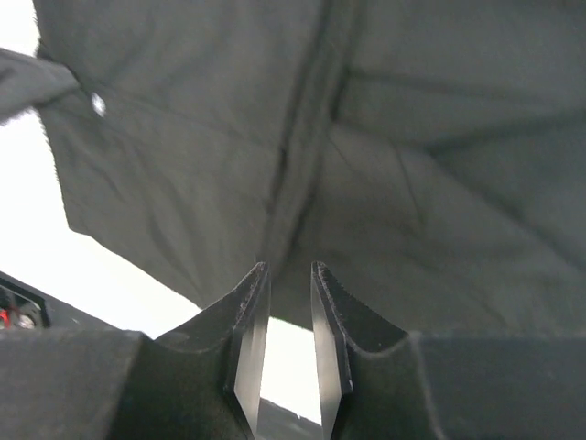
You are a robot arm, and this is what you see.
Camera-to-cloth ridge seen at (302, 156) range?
21.3 cm
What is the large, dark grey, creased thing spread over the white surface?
It is a piece of dark cloth, possibly a garment.
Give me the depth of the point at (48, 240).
35.6 cm
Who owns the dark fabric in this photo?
I can't tell who owns the fabric from the photo.
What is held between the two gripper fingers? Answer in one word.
Nothing
